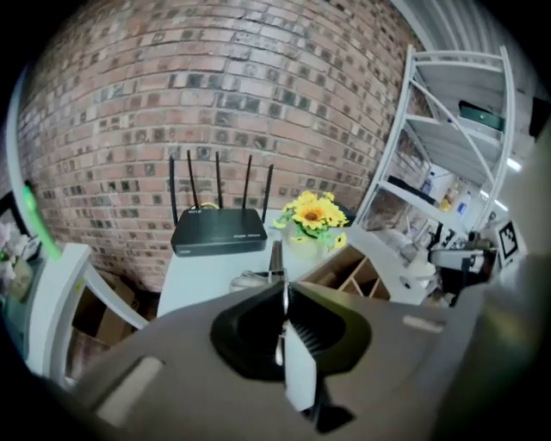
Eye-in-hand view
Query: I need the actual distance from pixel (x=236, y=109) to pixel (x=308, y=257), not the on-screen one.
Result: 519 millimeters
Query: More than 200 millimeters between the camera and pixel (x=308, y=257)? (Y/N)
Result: Y
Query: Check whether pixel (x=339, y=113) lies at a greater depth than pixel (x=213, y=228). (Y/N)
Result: Y
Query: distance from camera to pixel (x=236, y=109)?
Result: 334 millimeters
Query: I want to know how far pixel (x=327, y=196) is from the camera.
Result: 351 millimeters
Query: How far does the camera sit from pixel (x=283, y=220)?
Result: 337 millimeters
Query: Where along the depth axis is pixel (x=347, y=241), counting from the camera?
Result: 489 millimeters
